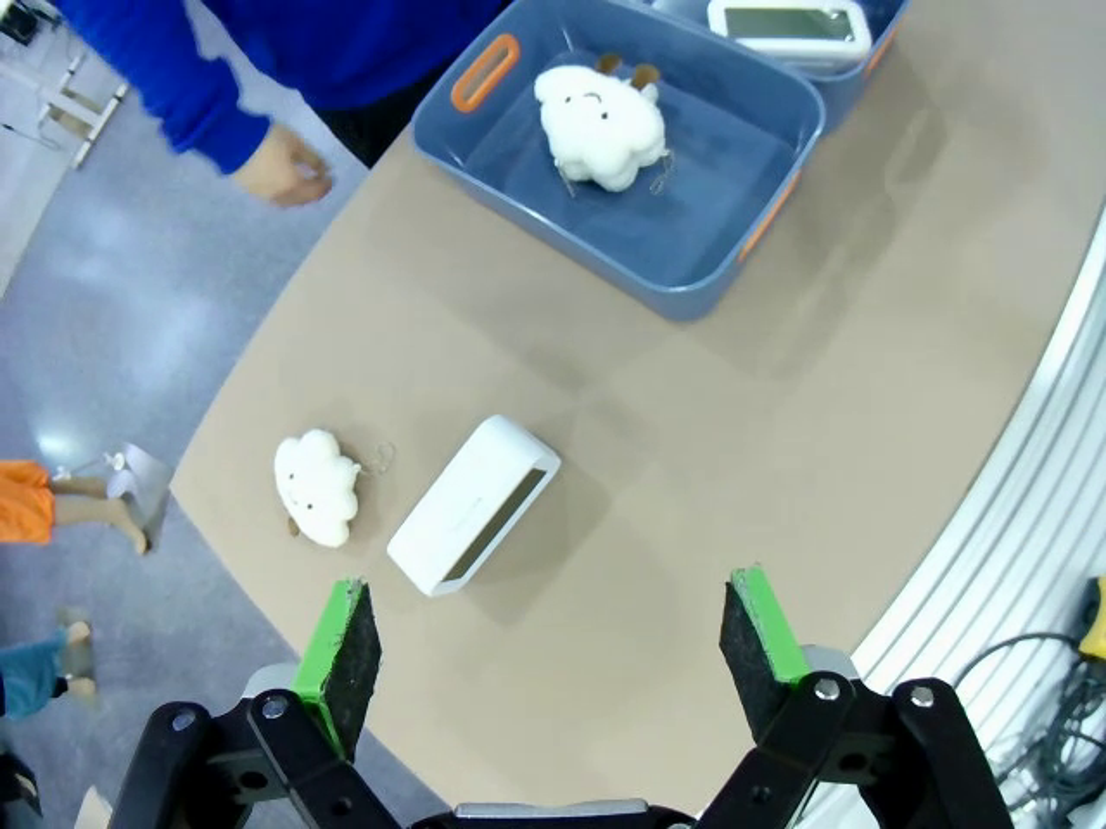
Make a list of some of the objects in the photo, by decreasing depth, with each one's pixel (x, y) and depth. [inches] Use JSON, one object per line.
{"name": "white cloud plush toy", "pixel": [315, 484], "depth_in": 19.5}
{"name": "blue plastic bin", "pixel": [743, 126], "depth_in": 18.4}
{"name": "white cloud plush toy", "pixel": [602, 128], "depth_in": 16.2}

